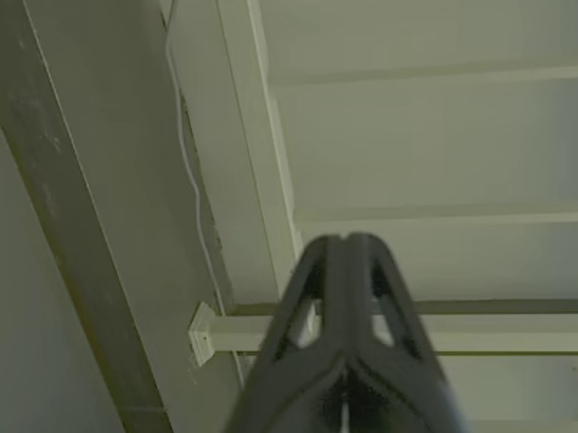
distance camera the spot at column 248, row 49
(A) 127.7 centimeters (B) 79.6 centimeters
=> (B) 79.6 centimeters
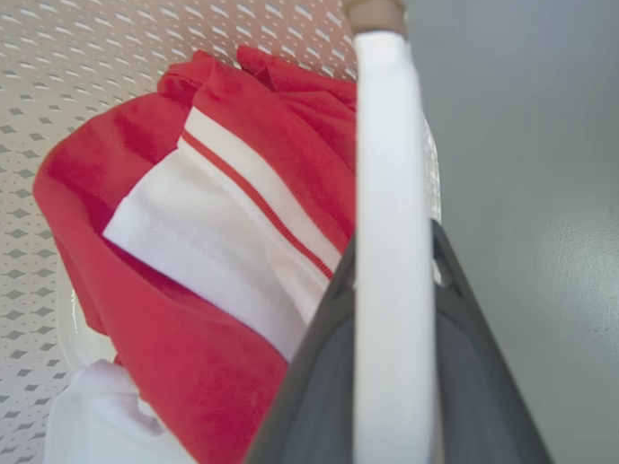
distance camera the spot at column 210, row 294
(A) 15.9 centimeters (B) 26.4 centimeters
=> (A) 15.9 centimeters
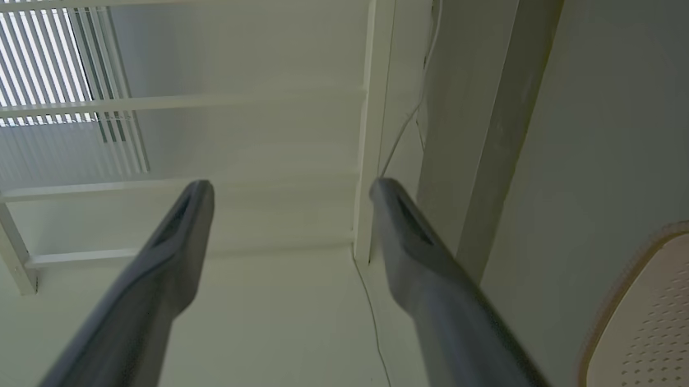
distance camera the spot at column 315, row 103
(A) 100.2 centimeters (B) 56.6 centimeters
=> (A) 100.2 centimeters
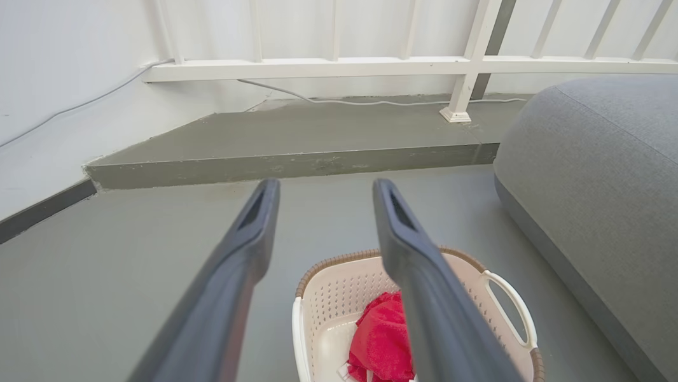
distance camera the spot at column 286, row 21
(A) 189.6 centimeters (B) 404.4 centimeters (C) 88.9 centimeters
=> (C) 88.9 centimeters
